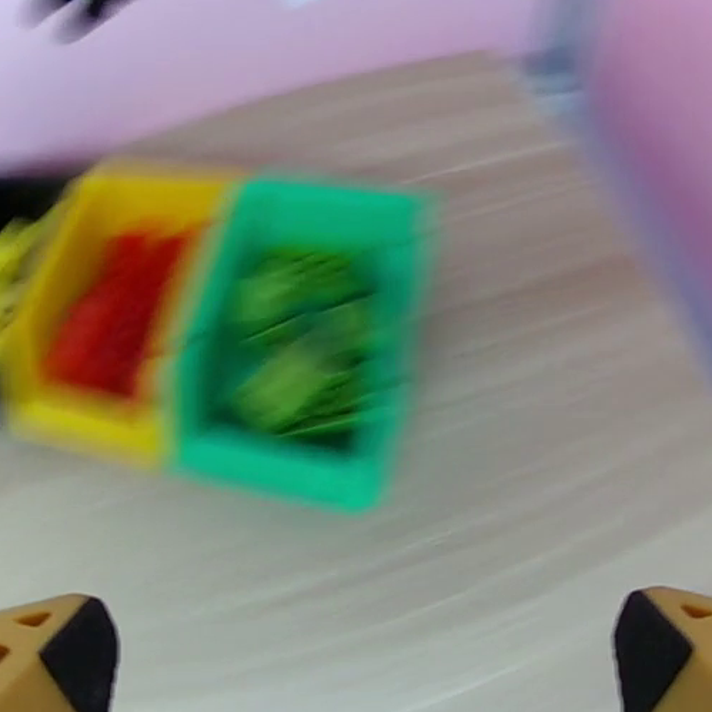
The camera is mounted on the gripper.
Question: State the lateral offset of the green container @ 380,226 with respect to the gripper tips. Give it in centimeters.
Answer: right by 1.3

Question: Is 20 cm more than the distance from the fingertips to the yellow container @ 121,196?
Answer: no

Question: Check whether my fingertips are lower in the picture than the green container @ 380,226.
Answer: yes

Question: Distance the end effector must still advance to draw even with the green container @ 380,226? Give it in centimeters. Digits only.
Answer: 30.5

